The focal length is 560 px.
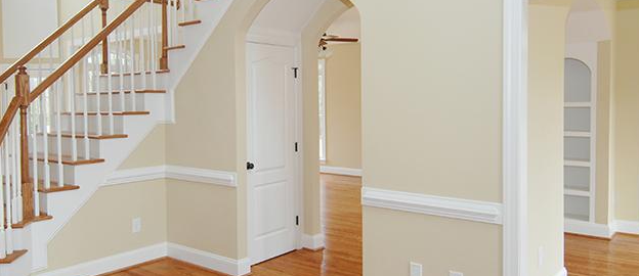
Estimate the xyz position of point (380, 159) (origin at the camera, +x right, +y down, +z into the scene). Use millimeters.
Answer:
(406, 149, 3768)

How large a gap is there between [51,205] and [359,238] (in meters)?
3.14

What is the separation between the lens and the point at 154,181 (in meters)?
5.15

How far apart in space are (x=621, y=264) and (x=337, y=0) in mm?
3523

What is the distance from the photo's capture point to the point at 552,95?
4158 millimetres

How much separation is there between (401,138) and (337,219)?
3.61m

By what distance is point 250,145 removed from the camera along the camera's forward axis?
4.92 m

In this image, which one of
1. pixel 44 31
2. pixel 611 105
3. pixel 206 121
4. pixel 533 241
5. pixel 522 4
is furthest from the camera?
pixel 44 31

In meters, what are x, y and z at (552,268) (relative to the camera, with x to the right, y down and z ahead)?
(1.75, 0.99, 4.28)

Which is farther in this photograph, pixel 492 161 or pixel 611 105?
pixel 611 105

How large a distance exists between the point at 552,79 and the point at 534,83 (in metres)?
0.39

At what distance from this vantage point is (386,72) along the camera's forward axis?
3.70 meters

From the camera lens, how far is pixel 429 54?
11.5 feet

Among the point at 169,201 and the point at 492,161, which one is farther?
the point at 169,201

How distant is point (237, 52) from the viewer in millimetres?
4702

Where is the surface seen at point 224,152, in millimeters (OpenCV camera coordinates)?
(-824, 129, 4798)

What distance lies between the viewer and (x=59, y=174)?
440 cm

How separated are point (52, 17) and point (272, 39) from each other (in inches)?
188

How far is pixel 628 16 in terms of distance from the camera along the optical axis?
20.6 feet

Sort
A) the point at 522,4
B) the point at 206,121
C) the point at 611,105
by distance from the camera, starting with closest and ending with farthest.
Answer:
the point at 522,4 < the point at 206,121 < the point at 611,105

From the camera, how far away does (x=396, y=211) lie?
369 cm

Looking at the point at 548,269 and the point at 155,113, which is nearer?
the point at 548,269

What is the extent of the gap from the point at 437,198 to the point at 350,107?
310 inches
